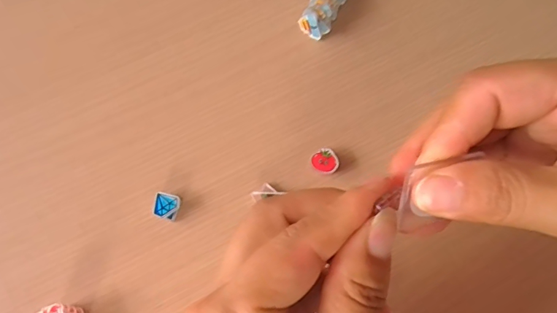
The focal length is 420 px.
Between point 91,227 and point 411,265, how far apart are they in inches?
6.63

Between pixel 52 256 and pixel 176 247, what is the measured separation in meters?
0.065

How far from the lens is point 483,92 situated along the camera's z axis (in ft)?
0.444

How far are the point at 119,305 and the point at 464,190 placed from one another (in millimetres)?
169

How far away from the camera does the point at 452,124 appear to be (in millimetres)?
138

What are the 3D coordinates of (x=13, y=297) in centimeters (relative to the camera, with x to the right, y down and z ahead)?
(-13.4, 7.2, 21.1)

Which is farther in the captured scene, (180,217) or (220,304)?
(180,217)

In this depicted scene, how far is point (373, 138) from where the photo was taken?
9.10 inches

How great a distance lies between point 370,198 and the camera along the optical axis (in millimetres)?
137

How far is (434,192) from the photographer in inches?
5.42

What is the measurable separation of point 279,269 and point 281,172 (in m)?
0.104

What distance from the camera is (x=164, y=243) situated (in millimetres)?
215

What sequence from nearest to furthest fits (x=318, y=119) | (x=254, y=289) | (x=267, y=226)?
(x=254, y=289)
(x=267, y=226)
(x=318, y=119)

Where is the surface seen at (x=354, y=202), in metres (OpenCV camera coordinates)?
(0.025, 0.015, 0.136)

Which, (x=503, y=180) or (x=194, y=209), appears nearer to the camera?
(x=503, y=180)

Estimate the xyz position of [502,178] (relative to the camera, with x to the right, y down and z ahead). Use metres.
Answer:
(0.070, 0.007, 0.131)

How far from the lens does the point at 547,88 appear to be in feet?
0.426

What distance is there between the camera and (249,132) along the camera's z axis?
23.6 cm

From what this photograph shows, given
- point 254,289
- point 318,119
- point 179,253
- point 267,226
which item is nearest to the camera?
point 254,289

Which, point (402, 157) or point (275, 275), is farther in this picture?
point (402, 157)

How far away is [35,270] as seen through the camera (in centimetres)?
21.5

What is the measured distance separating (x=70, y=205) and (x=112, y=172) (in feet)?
0.091

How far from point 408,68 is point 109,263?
19.8 cm
